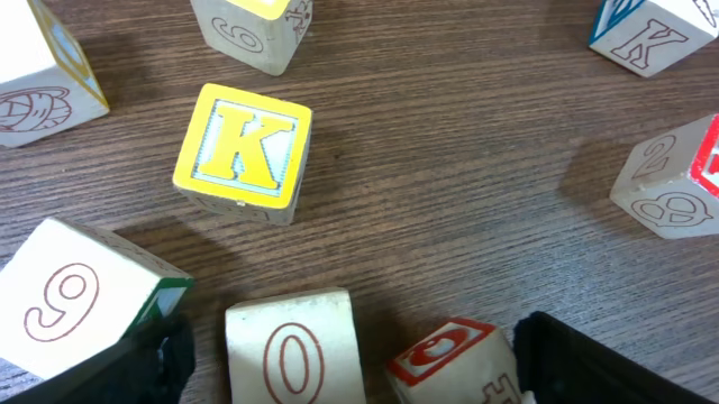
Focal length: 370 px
Operator: In which vertical direction within the image would the gripper move away from the wooden cube at column 51, row 93?
(A) up
(B) down
Robot: (B) down
Operator: Gripper fingertips to the pale block at column 293, row 354, straight line: at most 3cm?
(A) No
(B) Yes
Robot: (B) Yes
Operator: How should the gripper move laterally to back off from the wooden cube at column 51, row 93: to the right or to the left?
(A) left
(B) right
Robot: (B) right
